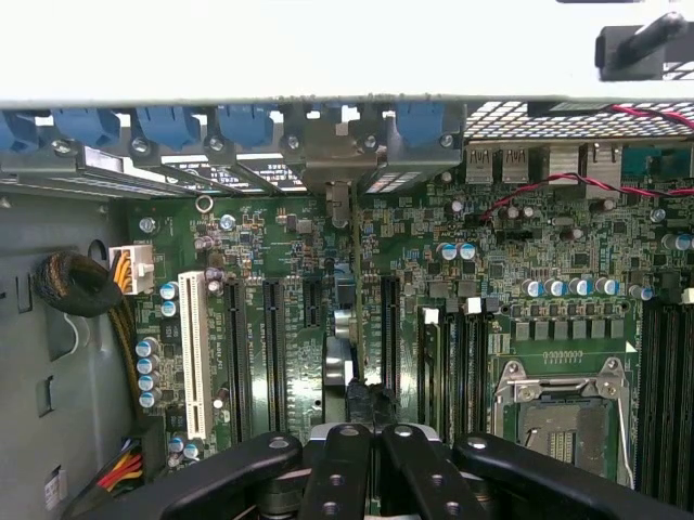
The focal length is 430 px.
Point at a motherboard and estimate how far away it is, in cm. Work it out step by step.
Location: (495, 322)
Edge pixels: (135, 305), (661, 326)
Size in the image = sqrt((661 - 135)^2 + (326 - 305)^2) = 526 px
Physical size: about 28.5 cm
Distance from the camera = focal length * physical size / size in the image = 430 * 28.5 / 526 = 23.3 cm
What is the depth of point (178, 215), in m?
0.22
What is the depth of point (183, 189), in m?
0.19
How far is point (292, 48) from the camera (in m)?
0.07
